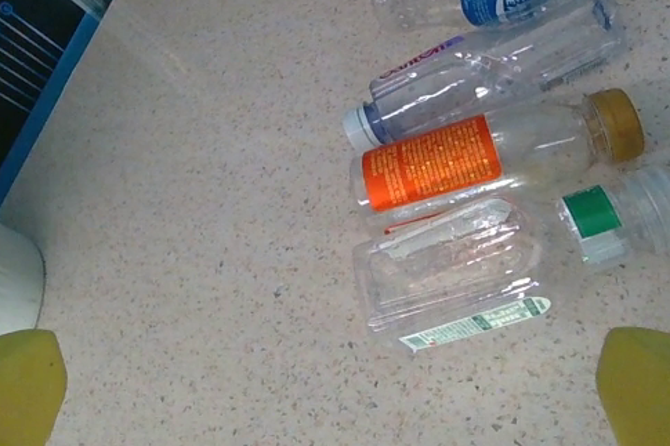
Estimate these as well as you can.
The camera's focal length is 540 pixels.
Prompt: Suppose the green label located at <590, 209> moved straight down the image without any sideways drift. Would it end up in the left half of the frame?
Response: no

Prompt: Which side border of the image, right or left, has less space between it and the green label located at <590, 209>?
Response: right

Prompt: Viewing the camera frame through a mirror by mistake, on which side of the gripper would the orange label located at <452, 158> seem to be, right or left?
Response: left

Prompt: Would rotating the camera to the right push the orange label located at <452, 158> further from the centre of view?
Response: no

